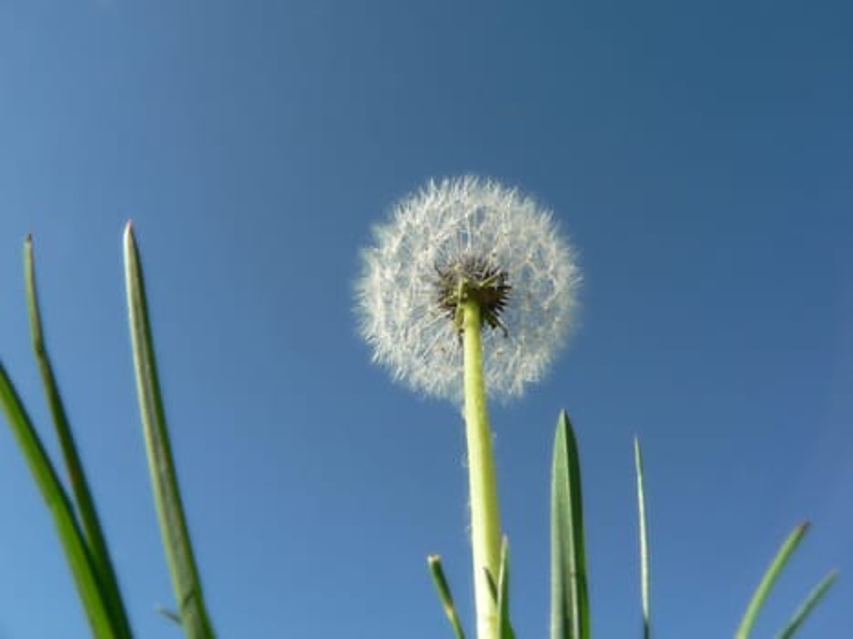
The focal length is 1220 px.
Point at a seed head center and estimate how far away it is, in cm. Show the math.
Pixel: (473, 289)
Edge pixels: (435, 267), (503, 307)
Apparent span = √((503 - 435)² + (307 - 267)²) = 79 px
True span ≈ 1.5 cm
Distance = focal length × true span / apparent span = 1220 × 1.5 / 79 = 23.2 cm
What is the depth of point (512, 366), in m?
0.251
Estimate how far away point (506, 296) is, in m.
0.234
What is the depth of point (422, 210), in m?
0.277
